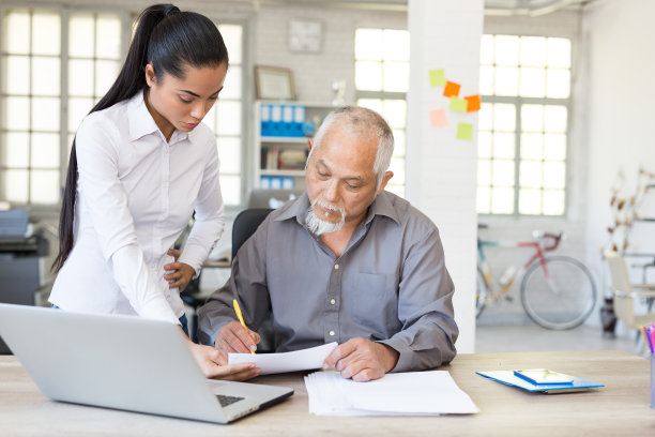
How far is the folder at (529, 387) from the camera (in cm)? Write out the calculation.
Edges: (476, 374), (603, 387)
True size ≈ 24.5 cm
Apparent size = √((603 - 476)² + (387 - 374)²) = 128 px
Focal length ≈ 760 px
Distance = focal length · true size / apparent size = 760 · 24.5 / 128 = 145.5 cm
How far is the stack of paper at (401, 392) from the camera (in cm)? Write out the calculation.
Edges: (308, 399), (470, 396)
True size ≈ 29.3 cm
Apparent size = √((470 - 308)² + (399 - 396)²) = 162 px
Distance = focal length · true size / apparent size = 760 · 29.3 / 162 = 137.5 cm
